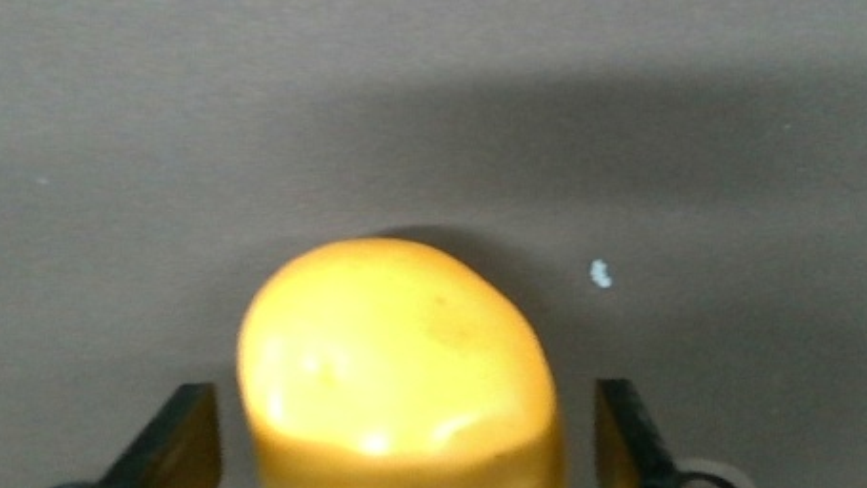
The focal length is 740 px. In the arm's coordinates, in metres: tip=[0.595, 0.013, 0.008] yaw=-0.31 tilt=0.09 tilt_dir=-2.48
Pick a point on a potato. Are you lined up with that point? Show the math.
Potato: pixel (403, 406)
Going straight down, the gripper lands at: (409, 438)
Error right in the picture: about 0.004 m
Error up in the picture: about 0.029 m
Picture right, in the arm's axes = (cos(yaw), sin(yaw)) = (cos(-0.31), sin(-0.31)) = (0.952, -0.305)
Picture up, in the arm's axes = (-sin(yaw), cos(yaw)) = (0.305, 0.952)
Move = error right * picture right + error up * picture up = 0.004 * (0.952, -0.305) + 0.029 * (0.305, 0.952) = (0.013, 0.026) m
Target = tip + move = (0.595, 0.013) + (0.013, 0.026) = (0.608, 0.039) m
Length of the move = sqrt(0.013^2 + 0.026^2) = 0.029 m
Lined up (within 0.02 m)? 0.029 >= 0.02, so no
